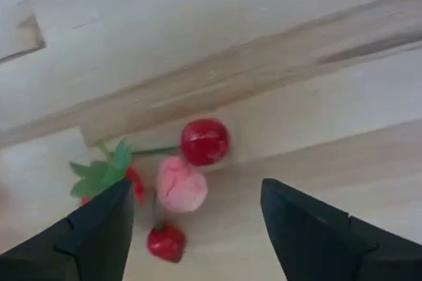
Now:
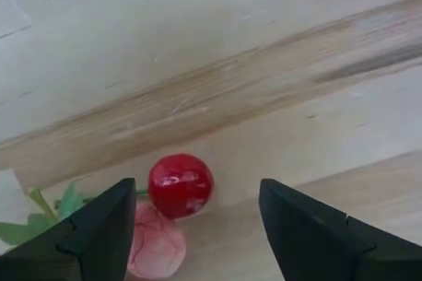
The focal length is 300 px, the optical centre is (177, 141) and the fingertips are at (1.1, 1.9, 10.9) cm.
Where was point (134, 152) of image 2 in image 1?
[170, 116]
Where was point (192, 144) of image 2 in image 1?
[217, 111]
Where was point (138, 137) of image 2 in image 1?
[173, 105]
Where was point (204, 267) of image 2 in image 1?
[222, 209]
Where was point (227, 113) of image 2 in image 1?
[243, 89]
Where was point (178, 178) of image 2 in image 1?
[202, 138]
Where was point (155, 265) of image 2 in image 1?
[183, 201]
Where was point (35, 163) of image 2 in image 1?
[96, 123]
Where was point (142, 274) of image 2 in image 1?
[173, 207]
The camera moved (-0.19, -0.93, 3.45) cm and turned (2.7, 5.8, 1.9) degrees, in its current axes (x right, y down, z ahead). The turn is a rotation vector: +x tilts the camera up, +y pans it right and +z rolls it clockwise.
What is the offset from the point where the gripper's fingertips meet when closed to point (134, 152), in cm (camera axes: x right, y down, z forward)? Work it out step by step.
Match in image 1: (170, 116)
Lens distortion: small
With the camera's turn undone = (170, 116) rotated by (-2.7, -5.8, -1.9) degrees = (139, 131)
Disparity in y = 131 - 152 = -21 px
Pixels from centre = 131 - 141 = -10 px
Depth = (focal length * move down - pixels from centre * move ahead) / disparity = (300 * (-0.93) - (-10) * 3.45) / (-21) = (-279 - (-34.5)) / (-21) = -244.5 / (-21) = 11.6 cm
Right of the camera = (x - centre x) * depth / focal length = (134 - 177) * 11.6 / 300 = -1.7 cm
Down from the camera = (y - centre y) * depth / focal length = (152 - 141) * 11.6 / 300 = 0.4 cm
Offset = (right, down, depth) - fingertips = (-1.7, 0.4, 11.6) - (1.1, 1.9, 10.9) = (-2.8, -1.5, 0.7) cm
Between the fingers? maybe
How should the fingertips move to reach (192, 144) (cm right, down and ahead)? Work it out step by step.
Match in image 1: (217, 111)
Lens distortion: small
With the camera's turn undone = (217, 111) rotated by (-2.7, -5.8, -1.9) degrees = (186, 125)
Disparity in y = 125 - 144 = -19 px
Pixels from centre = 125 - 141 = -16 px
Depth = (focal length * move down - pixels from centre * move ahead) / disparity = (300 * (-0.93) - (-16) * 3.45) / (-19) = (-279 - (-55.2)) / (-19) = -223.8 / (-19) = 11.8 cm
Right of the camera = (x - centre x) * depth / focal length = (192 - 177) * 11.8 / 300 = 0.6 cm
Down from the camera = (y - centre y) * depth / focal length = (144 - 141) * 11.8 / 300 = 0.1 cm
Offset = (right, down, depth) - fingertips = (0.6, 0.1, 11.8) - (1.1, 1.9, 10.9) = (-0.5, -1.8, 0.9) cm
Between the fingers? maybe
